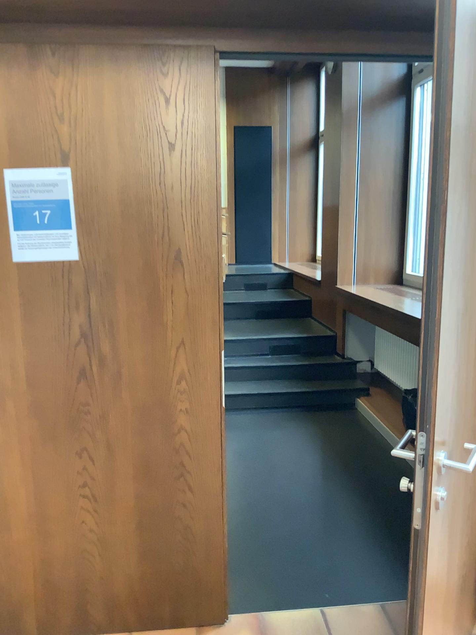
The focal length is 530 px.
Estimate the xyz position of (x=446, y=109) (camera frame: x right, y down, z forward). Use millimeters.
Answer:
(405, -390, 1024)

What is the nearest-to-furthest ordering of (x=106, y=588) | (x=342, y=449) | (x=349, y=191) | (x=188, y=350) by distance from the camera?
1. (x=188, y=350)
2. (x=106, y=588)
3. (x=342, y=449)
4. (x=349, y=191)

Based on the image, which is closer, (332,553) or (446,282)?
(446,282)

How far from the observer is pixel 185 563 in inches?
79.1

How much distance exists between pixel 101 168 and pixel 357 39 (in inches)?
37.7

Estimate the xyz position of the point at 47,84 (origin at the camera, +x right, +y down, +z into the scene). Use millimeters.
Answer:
(-608, -724, 1692)

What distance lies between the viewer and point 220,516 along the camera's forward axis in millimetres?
1996

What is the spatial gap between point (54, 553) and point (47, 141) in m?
1.46

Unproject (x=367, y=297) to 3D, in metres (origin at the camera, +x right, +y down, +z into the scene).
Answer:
(1.03, -0.10, 4.19)

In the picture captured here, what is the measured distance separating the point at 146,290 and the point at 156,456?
61cm

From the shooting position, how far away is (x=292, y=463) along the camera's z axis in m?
3.44

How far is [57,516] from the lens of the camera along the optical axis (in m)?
1.92

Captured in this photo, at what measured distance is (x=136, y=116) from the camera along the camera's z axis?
68.1 inches

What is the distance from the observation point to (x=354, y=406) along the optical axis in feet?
14.3

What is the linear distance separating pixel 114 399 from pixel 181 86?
1.09 m

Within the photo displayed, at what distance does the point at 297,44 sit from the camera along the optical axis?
1.76 metres

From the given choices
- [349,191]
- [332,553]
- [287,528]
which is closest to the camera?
[332,553]

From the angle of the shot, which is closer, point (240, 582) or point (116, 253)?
point (116, 253)

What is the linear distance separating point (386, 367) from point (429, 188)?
3.74 meters

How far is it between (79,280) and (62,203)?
26cm

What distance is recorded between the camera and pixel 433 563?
4.67 ft

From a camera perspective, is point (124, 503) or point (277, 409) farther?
point (277, 409)

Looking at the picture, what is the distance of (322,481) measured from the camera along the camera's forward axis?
3.20 m
